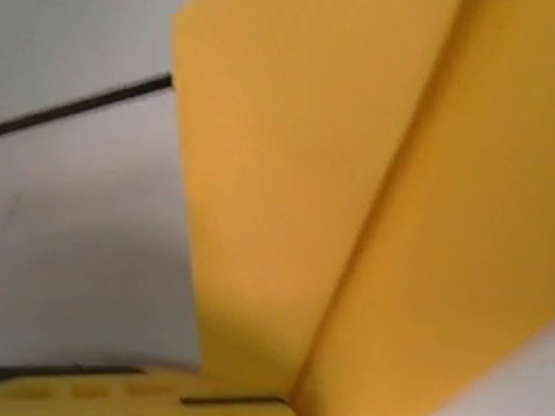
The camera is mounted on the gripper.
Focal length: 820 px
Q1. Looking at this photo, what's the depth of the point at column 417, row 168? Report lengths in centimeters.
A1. 15.9 centimeters.

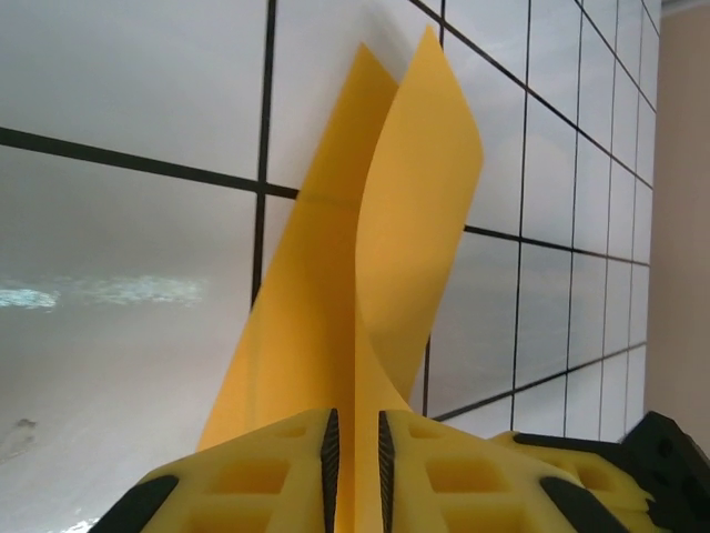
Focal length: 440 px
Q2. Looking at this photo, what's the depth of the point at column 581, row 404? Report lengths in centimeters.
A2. 38.8 centimeters.

